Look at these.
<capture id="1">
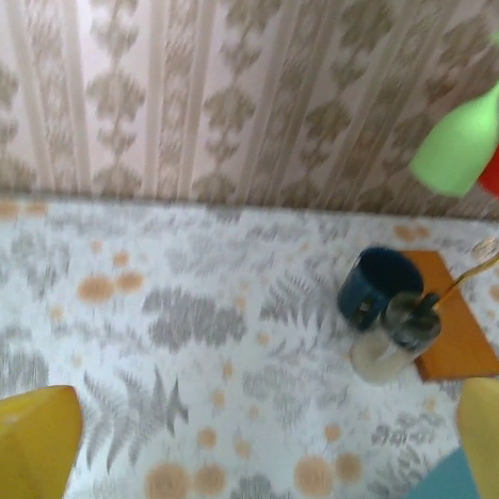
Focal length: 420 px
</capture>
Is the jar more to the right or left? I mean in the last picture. right
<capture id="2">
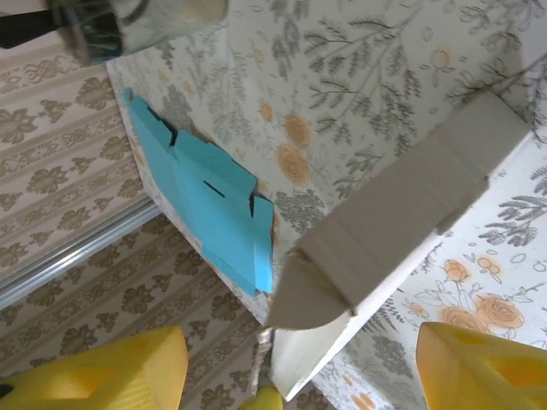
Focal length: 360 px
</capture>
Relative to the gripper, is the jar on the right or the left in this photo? left
